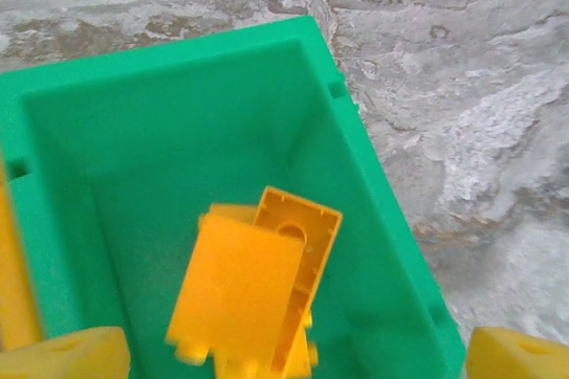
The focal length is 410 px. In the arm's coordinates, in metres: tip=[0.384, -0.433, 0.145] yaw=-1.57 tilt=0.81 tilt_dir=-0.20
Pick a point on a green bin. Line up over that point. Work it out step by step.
Green bin: pixel (370, 154)
Spot straight below the gripper: (276, 348)
Gap right in the image ≈ 0.035 m
Gap up in the image ≈ 0.068 m
Image right, in the arm's axes = (cos(yaw), sin(yaw)) = (cos(-1.57), sin(-1.57)) = (0.001, -1.000)
Image up, in the arm's axes = (-sin(yaw), cos(yaw)) = (1.000, 0.001)
Move = gap right × image right + gap up × image up = 0.035 × (0.001, -1.000) + 0.068 × (1.000, 0.001) = (0.068, -0.035) m
Target = tip + move = (0.384, -0.433) + (0.068, -0.035) = (0.452, -0.468) m
Distance to move = √(0.068² + (-0.035)²) = 0.076 m
Already lined up (within 0.02 m)? 0.076 ≥ 0.02, so no
